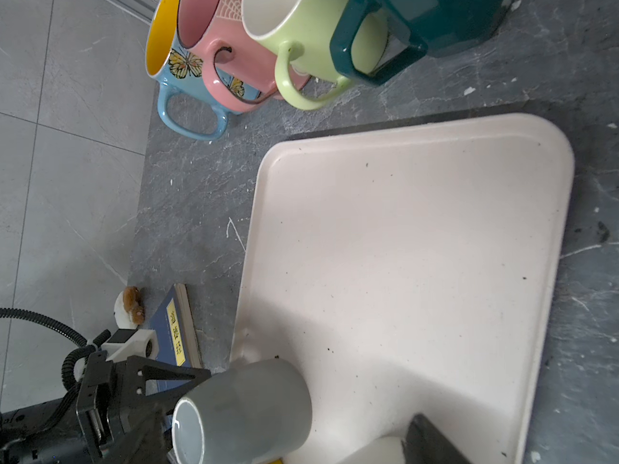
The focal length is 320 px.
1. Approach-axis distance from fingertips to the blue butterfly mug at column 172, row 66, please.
30.7cm from the fingertips.
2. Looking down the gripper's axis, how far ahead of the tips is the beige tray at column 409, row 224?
Around 16.1cm forward.
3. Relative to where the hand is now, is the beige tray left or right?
Right, judging by the image.
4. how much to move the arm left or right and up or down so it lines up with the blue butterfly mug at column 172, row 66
Shift it 12.1cm left and 9.2cm up.
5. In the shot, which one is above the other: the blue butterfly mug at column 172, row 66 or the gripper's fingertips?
The blue butterfly mug at column 172, row 66 appears above the gripper's fingertips in the shot.
